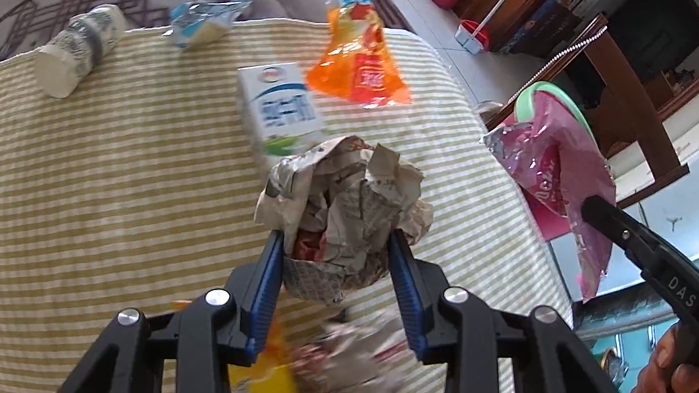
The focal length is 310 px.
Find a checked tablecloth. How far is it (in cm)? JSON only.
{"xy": [89, 197], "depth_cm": 17.0}
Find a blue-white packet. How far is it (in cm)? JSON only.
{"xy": [200, 21], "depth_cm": 22.6}
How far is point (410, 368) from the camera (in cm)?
19.7
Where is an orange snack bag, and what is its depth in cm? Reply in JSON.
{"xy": [361, 66], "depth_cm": 27.8}
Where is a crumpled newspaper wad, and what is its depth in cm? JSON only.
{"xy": [348, 207], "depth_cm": 10.6}
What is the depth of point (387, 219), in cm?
10.9
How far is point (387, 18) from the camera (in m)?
0.404
